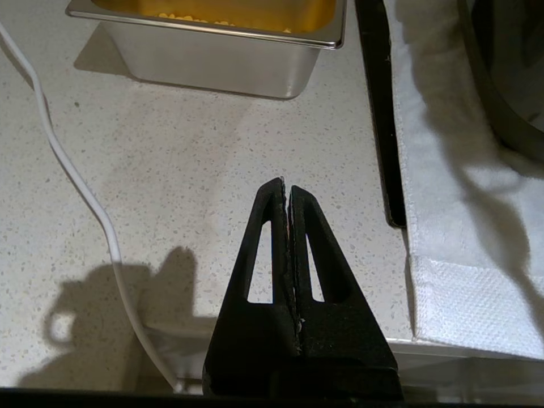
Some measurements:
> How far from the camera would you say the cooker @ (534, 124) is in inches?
13.2 inches
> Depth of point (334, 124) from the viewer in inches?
15.8 inches
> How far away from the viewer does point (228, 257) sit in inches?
12.0 inches
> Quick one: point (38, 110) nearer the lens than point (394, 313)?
no
